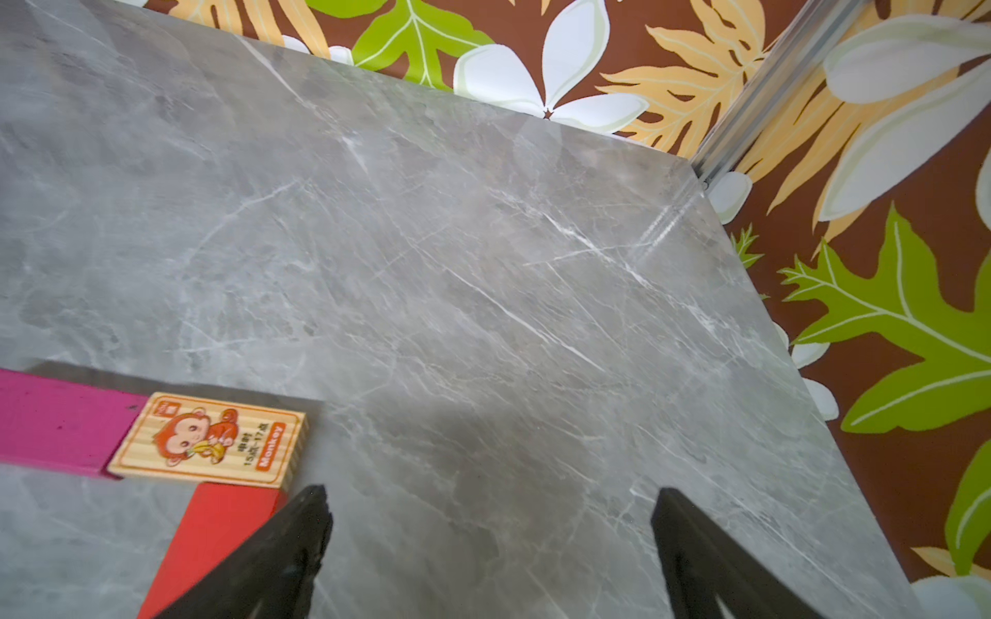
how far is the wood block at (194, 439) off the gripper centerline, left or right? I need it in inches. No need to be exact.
left: 5 in
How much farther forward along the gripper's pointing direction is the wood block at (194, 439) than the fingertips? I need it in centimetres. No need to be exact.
around 4 cm
